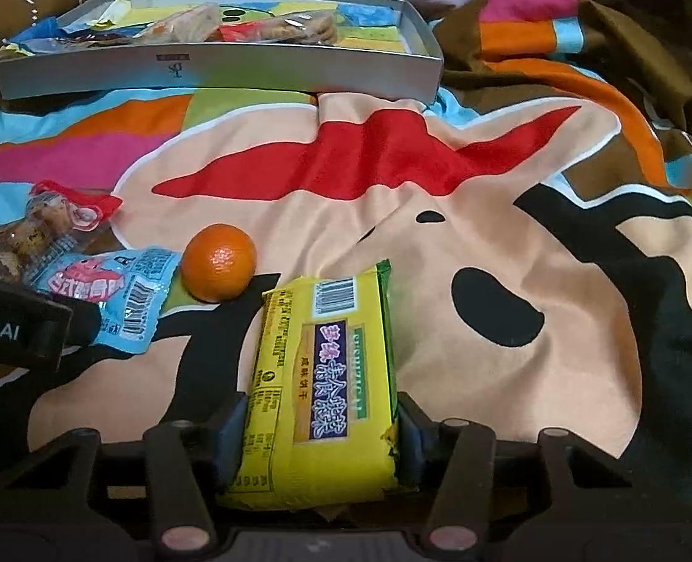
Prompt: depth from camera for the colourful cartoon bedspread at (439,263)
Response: around 18.5 centimeters

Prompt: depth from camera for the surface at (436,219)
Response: around 21.4 centimeters

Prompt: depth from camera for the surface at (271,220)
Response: around 23.4 centimeters

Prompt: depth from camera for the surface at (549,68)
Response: around 30.2 centimeters

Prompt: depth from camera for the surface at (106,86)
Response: around 28.1 centimeters

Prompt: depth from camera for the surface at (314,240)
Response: around 22.5 centimeters

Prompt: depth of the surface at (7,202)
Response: around 21.2 centimeters

